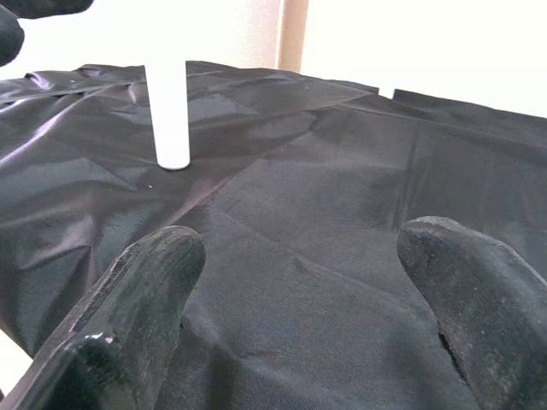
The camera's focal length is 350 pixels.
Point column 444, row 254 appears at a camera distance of 8.1 centimetres.
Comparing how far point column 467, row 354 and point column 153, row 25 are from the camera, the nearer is point column 467, row 354.
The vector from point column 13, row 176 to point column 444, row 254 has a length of 21.7 centimetres.
